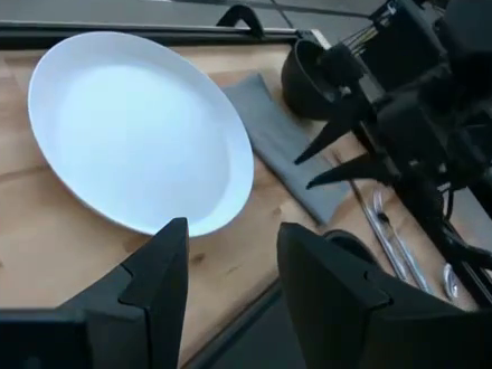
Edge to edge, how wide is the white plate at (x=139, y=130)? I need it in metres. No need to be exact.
0.26 metres

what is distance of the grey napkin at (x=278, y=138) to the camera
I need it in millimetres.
547 millimetres

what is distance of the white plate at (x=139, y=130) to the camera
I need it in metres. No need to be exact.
0.41 metres

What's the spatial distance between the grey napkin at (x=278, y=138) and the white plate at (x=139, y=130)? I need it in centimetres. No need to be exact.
23 centimetres

